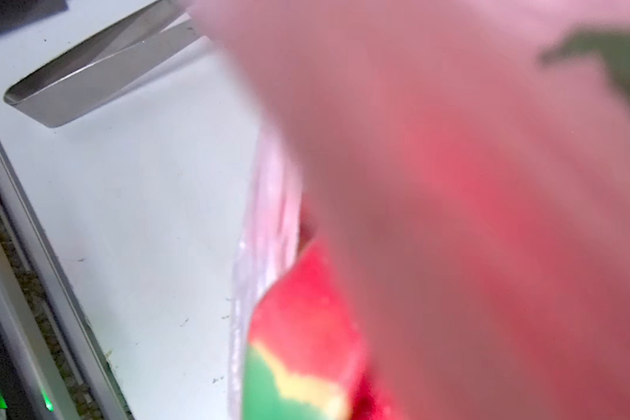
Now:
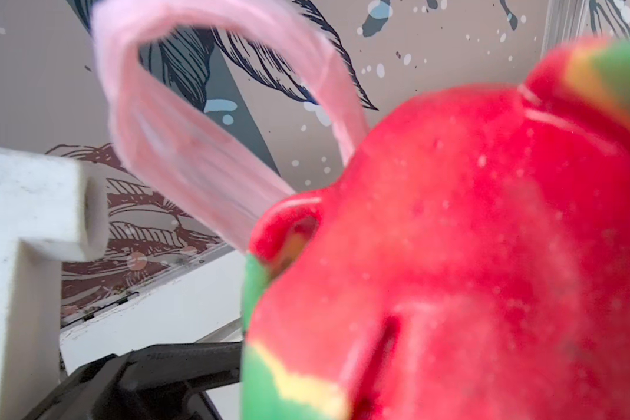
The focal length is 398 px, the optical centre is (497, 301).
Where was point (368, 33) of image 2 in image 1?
out of view
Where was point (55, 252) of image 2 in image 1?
out of view
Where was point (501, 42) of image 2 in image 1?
out of view
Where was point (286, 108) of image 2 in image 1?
out of view
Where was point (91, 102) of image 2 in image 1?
out of view
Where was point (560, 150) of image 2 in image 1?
out of view
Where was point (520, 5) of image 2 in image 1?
out of view
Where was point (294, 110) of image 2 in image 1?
out of view
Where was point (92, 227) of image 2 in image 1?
out of view
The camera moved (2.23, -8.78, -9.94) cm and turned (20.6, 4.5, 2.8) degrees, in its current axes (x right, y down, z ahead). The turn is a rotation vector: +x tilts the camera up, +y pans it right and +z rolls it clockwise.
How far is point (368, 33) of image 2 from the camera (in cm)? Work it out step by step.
In image 1: out of view, so can't triangulate
Depth ~ 45.1 cm
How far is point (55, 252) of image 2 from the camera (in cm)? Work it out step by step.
In image 1: out of view, so can't triangulate
Depth ~ 12.6 cm
